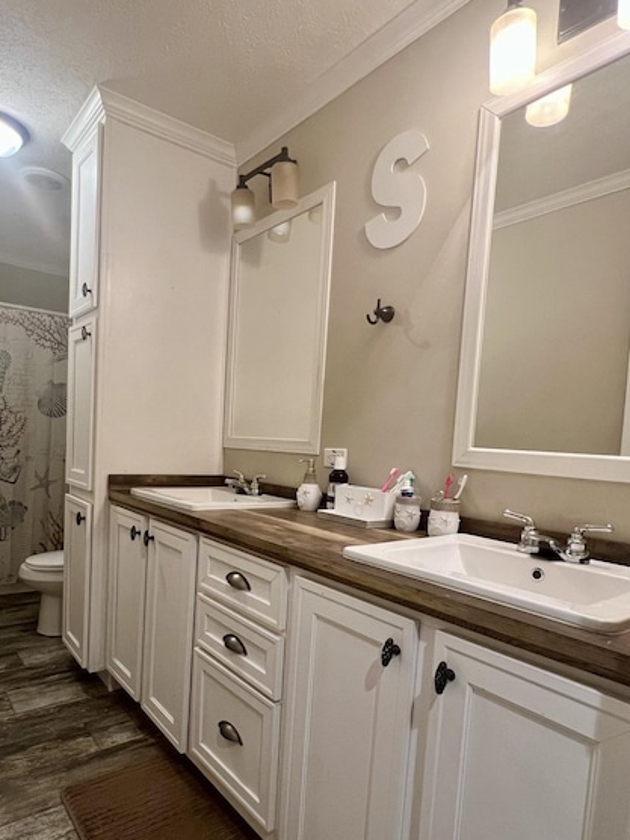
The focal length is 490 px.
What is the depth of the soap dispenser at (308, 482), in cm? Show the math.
Opposite edges: (310, 458), (310, 512)
True size ≈ 20.2 cm
Size in pixels = 512 - 458 = 54 px
Depth = focal length * true size / size in pixels = 490 * 20.2 / 54 = 183.3 cm
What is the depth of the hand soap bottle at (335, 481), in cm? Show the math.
Opposite edges: (331, 449), (333, 509)
True size ≈ 21.0 cm
Size in pixels = sqrt((333 - 331)^2 + (509 - 449)^2) = 60 px
Depth = focal length * true size / size in pixels = 490 * 21.0 / 60 = 171.5 cm
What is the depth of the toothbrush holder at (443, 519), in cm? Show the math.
Opposite edges: (443, 498), (443, 536)
True size ≈ 10.6 cm
Size in pixels = 536 - 498 = 38 px
Depth = focal length * true size / size in pixels = 490 * 10.6 / 38 = 136.7 cm
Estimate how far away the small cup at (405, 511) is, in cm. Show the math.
Opposite edges: (406, 494), (406, 533)
True size ≈ 11.4 cm
Size in pixels = 533 - 494 = 39 px
Depth = focal length * true size / size in pixels = 490 * 11.4 / 39 = 143.2 cm
